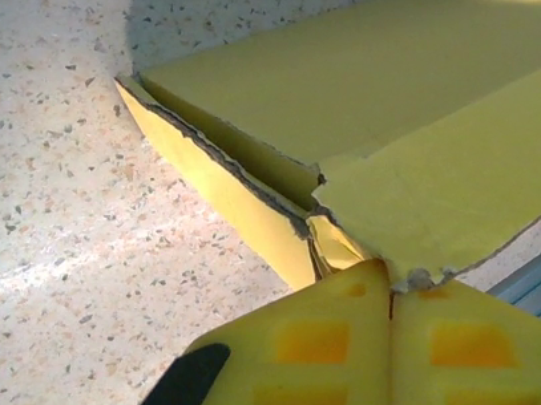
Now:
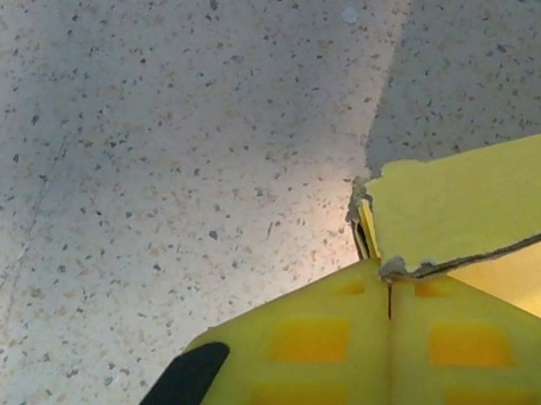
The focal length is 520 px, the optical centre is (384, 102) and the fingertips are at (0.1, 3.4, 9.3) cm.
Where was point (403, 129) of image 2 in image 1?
[143, 1]
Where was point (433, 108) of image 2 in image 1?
out of view
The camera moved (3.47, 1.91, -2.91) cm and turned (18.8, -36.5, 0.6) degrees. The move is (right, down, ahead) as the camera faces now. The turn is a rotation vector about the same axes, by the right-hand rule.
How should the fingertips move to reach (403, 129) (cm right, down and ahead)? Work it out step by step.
Same point in image 1: (143, 1)
Lens distortion: small
Corrected for the turn = (143, 1) rotated by (-18.8, 36.5, -0.6) degrees = (494, 181)
Disparity in x = 494 − 403 = 91 px
Pixels from centre = 494 − 384 = 110 px
Depth = (focal length × move right − pixels from centre × move ahead) / disparity = (520 × 3.47 − 110 × (-2.91)) / 91 = (1804.4 − (-320.1)) / 91 = 2124.5 / 91 = 23.3 cm
Right of the camera = (x − centre x) × depth / focal length = (403 − 384) × 23.3 / 520 = 0.9 cm
Down from the camera = (y − centre y) × depth / focal length = (129 − 102) × 23.3 / 520 = 1.2 cm
Offset = (right, down, depth) − fingertips = (0.9, 1.2, 23.3) − (0.1, 3.4, 9.3) = (0.8, -2.2, 14.0) cm
Between the fingers? no
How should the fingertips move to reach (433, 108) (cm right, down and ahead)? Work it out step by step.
Same point in image 1: out of view, so can't triangulate
Depth ≈ 23.9 cm
Right of the camera = (x − centre x) × depth / focal length = (433 − 384) × 23.9 / 520 = 2.3 cm
Down from the camera = (y − centre y) × depth / focal length = (108 − 102) × 23.9 / 520 = 0.3 cm
Offset = (right, down, depth) − fingertips = (2.3, 0.3, 23.9) − (0.1, 3.4, 9.3) = (2.2, -3.1, 14.6) cm
Between the fingers? no
